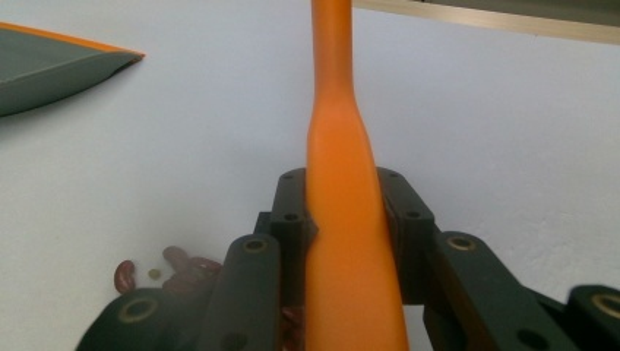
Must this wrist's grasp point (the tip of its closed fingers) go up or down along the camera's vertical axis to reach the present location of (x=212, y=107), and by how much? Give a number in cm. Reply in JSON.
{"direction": "up", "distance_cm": 5.7}

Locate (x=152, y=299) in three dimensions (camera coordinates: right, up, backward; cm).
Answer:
(-3.0, -2.3, -6.0)

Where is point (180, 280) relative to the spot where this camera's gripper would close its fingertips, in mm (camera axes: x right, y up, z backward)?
(-66, -38, -27)

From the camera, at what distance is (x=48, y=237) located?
0.158 meters

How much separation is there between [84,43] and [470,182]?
0.339 meters

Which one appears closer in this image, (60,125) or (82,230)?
(82,230)

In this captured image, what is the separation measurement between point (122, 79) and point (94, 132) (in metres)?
0.064

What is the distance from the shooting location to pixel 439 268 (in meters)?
0.066

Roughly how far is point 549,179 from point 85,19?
43.5 centimetres

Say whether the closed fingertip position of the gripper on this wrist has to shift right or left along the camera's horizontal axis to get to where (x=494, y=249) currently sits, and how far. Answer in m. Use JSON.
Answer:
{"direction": "right", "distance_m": 0.081}

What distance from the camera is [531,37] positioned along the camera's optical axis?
11.80 inches

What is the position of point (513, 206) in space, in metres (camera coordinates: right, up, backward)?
(0.110, -0.017, -0.169)

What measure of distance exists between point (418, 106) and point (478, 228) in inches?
4.04

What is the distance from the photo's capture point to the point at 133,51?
270 millimetres

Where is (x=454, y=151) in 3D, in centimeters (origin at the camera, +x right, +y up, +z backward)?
(9.1, 1.5, -19.7)

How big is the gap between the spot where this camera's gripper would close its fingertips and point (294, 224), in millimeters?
38

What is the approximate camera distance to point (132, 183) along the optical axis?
0.596ft

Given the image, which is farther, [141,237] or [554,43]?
[554,43]

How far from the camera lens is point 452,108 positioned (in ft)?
0.741

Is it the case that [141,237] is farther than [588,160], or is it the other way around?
[588,160]

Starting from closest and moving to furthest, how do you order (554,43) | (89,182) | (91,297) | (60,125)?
1. (91,297)
2. (89,182)
3. (60,125)
4. (554,43)

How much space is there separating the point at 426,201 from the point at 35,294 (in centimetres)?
19.1

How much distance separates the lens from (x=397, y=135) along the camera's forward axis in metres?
0.207

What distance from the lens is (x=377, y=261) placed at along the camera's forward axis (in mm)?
74

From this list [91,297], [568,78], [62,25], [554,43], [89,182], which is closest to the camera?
[91,297]

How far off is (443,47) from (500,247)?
203 millimetres

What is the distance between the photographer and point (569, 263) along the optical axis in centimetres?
14.8
